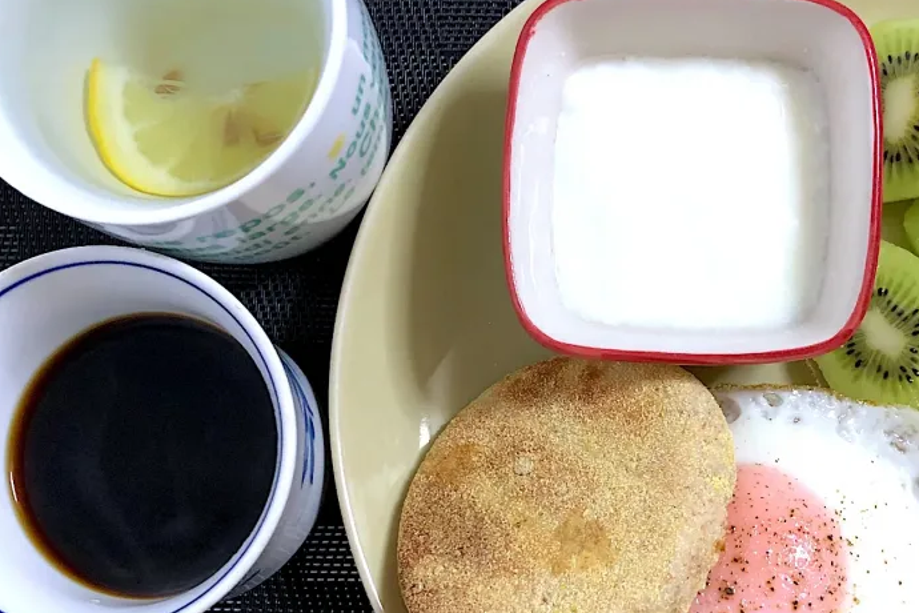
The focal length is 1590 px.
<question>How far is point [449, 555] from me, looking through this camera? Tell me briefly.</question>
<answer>Maybe 388 mm.</answer>
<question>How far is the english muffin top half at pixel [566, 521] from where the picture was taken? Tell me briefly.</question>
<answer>385 mm or so.</answer>
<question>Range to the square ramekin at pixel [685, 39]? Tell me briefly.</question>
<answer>Approximately 388 mm.</answer>
